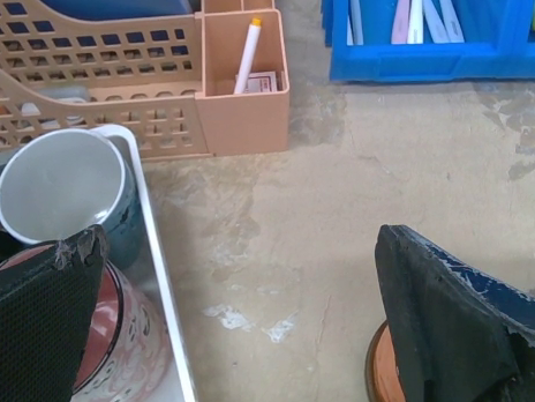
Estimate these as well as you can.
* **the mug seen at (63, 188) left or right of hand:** left
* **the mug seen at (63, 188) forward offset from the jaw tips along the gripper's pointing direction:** 13.2 centimetres
